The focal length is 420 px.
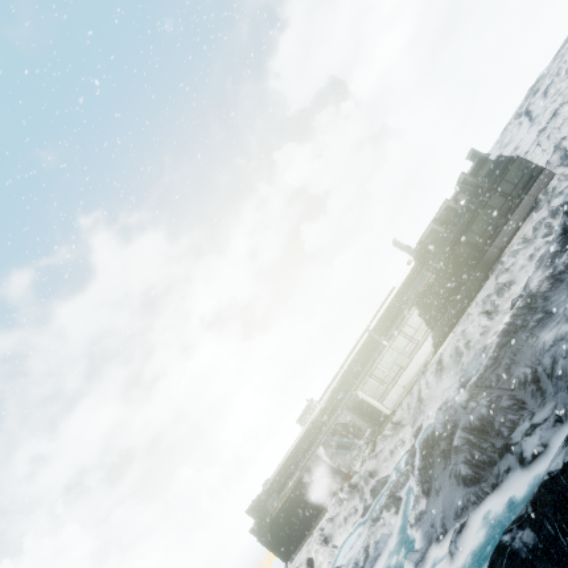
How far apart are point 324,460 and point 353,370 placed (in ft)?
23.0

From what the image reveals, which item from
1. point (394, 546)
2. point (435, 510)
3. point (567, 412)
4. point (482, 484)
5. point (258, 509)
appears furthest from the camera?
point (258, 509)

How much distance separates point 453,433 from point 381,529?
22.4 ft

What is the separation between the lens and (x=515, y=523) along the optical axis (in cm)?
795

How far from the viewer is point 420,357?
94.6ft

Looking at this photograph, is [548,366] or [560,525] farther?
[548,366]

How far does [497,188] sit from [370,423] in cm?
1749

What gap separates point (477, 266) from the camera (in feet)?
93.5

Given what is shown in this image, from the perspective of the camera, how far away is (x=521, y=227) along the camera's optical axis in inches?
1127

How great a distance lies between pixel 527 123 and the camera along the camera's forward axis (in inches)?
1837

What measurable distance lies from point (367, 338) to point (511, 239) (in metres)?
11.4

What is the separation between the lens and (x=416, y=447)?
21607 millimetres

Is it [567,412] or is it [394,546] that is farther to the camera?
[394,546]

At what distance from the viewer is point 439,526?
1217 cm

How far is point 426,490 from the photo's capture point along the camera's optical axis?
14.2 m

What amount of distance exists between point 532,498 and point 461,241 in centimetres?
2310

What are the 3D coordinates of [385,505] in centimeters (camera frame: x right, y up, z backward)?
(449, -987, -1798)

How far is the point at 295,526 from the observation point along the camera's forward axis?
98.1 feet

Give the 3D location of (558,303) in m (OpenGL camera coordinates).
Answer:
(8.39, -0.69, -13.47)

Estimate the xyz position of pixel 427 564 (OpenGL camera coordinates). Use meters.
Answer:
(4.20, -8.24, -11.72)

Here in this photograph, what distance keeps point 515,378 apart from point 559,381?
1.92m

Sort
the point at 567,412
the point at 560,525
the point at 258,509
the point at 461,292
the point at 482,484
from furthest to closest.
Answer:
the point at 258,509, the point at 461,292, the point at 482,484, the point at 567,412, the point at 560,525

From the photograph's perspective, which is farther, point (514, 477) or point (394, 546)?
point (394, 546)
